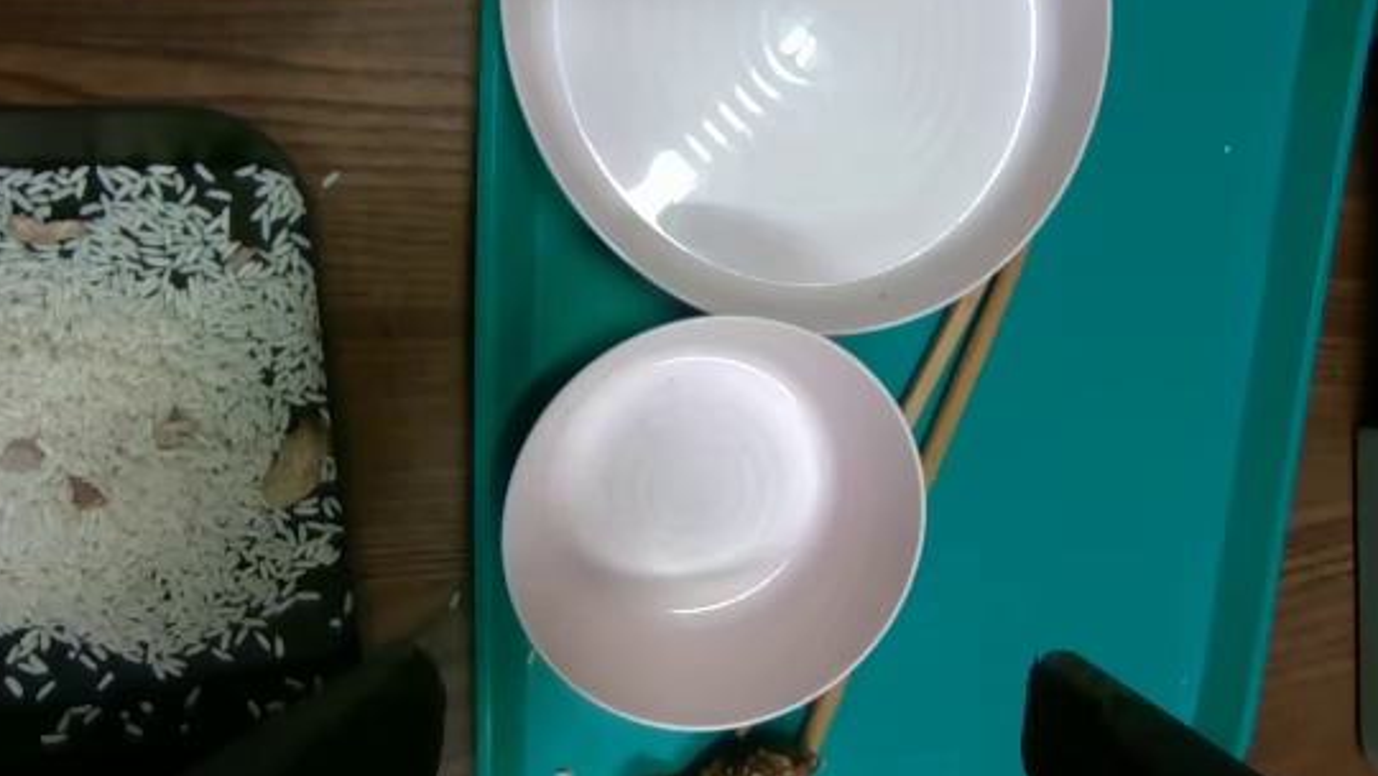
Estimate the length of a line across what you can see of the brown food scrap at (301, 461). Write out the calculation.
Real span ≈ 2.9 cm
Edge pixels: (276, 509), (322, 424)
Span in pixels = √((322 - 276)² + (509 - 424)²) = 97 px
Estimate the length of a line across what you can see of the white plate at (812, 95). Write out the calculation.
Real span ≈ 17.3 cm
Edge pixels: (532, 130), (1090, 130)
Span in pixels = 1090 - 532 = 558 px
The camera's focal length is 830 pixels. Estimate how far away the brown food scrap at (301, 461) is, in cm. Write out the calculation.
Distance from the camera = focal length · real span / span in pixels = 830 · 2.9 / 97 = 24.8 cm
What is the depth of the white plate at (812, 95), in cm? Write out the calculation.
Distance from the camera = focal length · real span / span in pixels = 830 · 17.3 / 558 = 25.7 cm
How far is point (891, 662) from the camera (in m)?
0.30
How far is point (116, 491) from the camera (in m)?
0.23
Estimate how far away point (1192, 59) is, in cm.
29.2
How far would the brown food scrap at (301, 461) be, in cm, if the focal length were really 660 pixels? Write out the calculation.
Distance from the camera = focal length · real span / span in pixels = 660 · 2.9 / 97 = 19.7 cm
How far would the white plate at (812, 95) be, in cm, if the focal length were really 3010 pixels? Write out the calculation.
Distance from the camera = focal length · real span / span in pixels = 3010 · 17.3 / 558 = 93.3 cm
